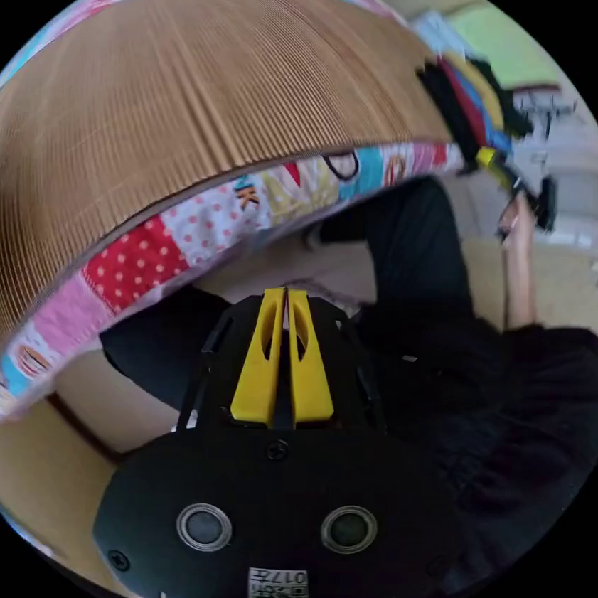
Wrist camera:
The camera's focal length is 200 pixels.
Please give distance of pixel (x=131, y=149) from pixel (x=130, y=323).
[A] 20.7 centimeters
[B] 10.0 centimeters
[A] 20.7 centimeters

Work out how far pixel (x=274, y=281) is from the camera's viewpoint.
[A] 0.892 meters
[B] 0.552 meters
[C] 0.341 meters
[A] 0.892 meters

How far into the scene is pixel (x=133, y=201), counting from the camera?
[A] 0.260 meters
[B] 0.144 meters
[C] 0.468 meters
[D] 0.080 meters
[B] 0.144 meters

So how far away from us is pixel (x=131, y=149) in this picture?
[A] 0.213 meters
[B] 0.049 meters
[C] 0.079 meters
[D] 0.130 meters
[D] 0.130 meters

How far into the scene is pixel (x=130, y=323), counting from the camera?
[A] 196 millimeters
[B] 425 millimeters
[A] 196 millimeters

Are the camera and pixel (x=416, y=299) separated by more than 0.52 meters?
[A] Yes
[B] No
[B] No

